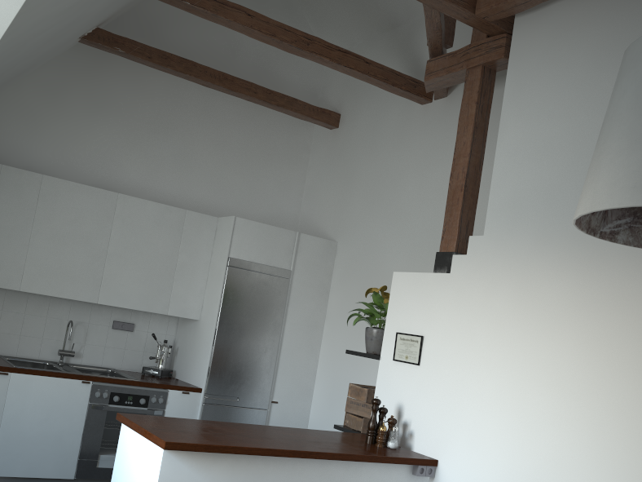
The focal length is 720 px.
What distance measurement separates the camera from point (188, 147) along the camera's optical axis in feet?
21.7

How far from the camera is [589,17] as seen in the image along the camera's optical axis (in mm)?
3910

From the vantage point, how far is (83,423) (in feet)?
17.4

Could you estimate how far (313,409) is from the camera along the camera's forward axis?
251 inches

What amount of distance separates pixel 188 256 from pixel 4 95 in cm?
196

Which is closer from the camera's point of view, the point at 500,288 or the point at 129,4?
the point at 500,288

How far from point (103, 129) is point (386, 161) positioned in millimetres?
2456

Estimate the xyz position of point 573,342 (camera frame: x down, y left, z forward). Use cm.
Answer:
(50, -123, 356)

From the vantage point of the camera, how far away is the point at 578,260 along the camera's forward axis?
3639 mm

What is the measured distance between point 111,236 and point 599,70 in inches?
148

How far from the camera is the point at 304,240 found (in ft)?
21.0

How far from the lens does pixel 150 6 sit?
645 cm

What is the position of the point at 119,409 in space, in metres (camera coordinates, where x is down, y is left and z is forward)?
(1.29, 1.54, 5.41)

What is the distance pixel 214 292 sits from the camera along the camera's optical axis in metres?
6.02

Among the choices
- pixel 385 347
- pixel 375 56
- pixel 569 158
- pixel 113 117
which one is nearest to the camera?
pixel 569 158

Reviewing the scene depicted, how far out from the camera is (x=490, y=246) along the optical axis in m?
4.15

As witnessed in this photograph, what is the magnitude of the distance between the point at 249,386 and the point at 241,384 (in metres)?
0.08

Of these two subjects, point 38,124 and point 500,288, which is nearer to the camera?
point 500,288

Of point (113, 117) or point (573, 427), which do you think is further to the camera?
point (113, 117)

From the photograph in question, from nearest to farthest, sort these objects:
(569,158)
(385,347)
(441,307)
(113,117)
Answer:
(569,158) → (441,307) → (385,347) → (113,117)

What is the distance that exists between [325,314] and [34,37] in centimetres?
351

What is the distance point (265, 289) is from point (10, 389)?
2160mm

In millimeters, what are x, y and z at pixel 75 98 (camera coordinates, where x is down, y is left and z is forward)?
(-1204, 2076, 6065)
